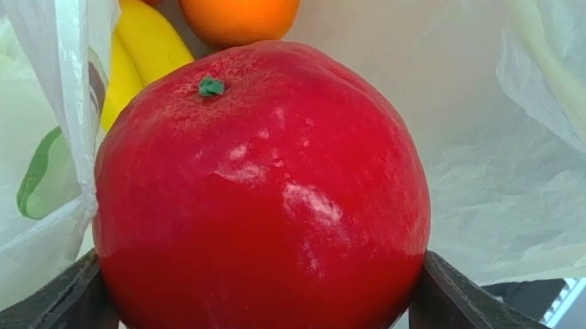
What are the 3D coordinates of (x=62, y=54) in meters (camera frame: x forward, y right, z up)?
(0.120, -0.045, 0.022)

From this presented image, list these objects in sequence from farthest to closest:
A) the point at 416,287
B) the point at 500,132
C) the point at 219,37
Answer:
the point at 219,37, the point at 500,132, the point at 416,287

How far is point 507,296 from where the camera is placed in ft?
1.476

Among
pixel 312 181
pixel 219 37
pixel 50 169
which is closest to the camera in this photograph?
pixel 312 181

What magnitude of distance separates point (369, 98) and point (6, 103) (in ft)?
0.412

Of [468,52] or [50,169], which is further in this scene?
[468,52]

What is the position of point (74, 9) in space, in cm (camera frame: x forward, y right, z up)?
(11.8, -4.2, 3.0)

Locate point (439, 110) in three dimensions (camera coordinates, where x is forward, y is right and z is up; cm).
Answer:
(30.1, 6.9, 2.6)

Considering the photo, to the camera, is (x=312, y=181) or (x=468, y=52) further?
(x=468, y=52)

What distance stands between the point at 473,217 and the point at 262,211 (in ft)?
0.577

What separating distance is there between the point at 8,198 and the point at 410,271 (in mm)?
133

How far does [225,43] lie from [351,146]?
0.262 m

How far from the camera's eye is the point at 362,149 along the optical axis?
118 mm

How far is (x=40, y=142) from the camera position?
0.197 m

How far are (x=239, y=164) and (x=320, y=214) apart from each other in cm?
1.7

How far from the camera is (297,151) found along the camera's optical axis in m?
0.113

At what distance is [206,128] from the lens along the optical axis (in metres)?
0.114

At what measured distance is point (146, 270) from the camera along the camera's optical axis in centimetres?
11.3

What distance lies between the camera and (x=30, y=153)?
0.645ft

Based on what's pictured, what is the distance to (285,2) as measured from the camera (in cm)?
36.1

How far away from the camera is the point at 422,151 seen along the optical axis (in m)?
0.302

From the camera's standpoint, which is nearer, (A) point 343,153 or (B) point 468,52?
(A) point 343,153
